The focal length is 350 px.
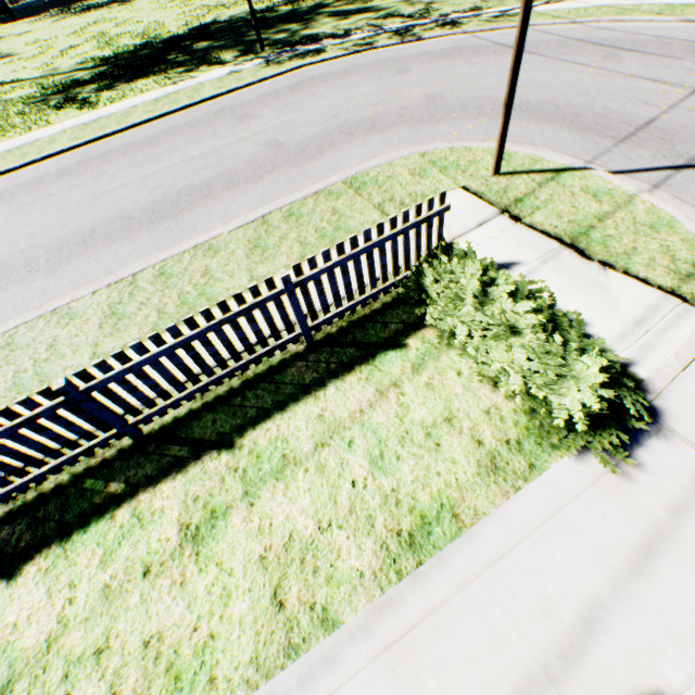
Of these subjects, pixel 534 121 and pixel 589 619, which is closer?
pixel 589 619

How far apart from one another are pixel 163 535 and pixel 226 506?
27.5 inches

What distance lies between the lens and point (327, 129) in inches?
372

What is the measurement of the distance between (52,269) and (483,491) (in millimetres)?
8948

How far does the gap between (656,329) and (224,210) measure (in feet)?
25.8

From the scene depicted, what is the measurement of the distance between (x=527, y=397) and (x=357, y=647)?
9.42 feet

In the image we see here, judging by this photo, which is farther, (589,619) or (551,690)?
(589,619)

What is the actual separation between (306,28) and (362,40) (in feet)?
18.1

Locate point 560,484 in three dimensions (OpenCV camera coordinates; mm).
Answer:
(2090, 1346, 3404)

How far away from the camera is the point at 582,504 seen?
3.28m

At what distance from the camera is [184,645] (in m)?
3.09

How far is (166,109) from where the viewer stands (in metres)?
12.5

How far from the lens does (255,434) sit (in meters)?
4.23

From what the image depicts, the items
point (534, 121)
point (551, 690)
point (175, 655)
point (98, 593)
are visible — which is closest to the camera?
point (551, 690)

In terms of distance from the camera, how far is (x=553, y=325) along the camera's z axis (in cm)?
374

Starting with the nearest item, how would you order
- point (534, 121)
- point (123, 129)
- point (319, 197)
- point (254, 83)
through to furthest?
1. point (319, 197)
2. point (534, 121)
3. point (123, 129)
4. point (254, 83)

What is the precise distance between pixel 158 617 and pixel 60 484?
215 centimetres

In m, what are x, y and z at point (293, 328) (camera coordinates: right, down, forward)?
(-0.73, -0.26, 4.70)

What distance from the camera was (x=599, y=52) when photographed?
9.80 meters

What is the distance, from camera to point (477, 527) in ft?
10.8

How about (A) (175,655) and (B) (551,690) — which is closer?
(B) (551,690)

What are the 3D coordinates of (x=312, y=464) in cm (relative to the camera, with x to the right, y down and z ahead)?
(-40, 131, 391)

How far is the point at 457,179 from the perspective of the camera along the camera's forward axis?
22.3 ft
